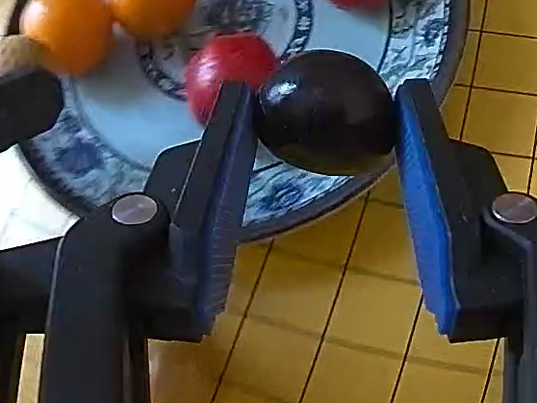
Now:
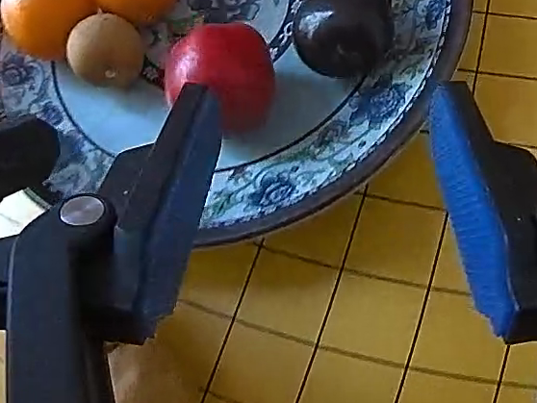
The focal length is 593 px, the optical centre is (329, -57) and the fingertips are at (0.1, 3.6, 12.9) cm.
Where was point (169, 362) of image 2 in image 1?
[188, 353]
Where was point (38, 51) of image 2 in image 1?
[57, 64]
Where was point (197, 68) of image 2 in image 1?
[216, 78]
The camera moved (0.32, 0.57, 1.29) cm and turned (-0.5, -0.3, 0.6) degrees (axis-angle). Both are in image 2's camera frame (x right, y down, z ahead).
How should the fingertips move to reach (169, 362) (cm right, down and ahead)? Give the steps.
Same point in image 1: (188, 353)
Lens distortion: too large to triangulate
Depth by eye ~ 11.3 cm
Right of the camera ~ -3.8 cm
Down from the camera ~ 10.1 cm
From the fingertips = (right, down, depth) - fingertips = (-3.8, 10.1, 11.3) - (0.1, 3.6, 12.9) = (-3.9, 6.5, -1.6) cm
Between the fingers? no
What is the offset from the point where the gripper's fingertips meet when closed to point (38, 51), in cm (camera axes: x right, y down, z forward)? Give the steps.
Same point in image 1: (57, 64)
Lens distortion: too large to triangulate
Depth by eye ~ 17.9 cm
Right of the camera ~ -9.7 cm
Down from the camera ~ 3.6 cm
From the fingertips = (right, down, depth) - fingertips = (-9.7, 3.6, 17.9) - (0.1, 3.6, 12.9) = (-9.8, 0.0, 5.0) cm
Between the fingers? no
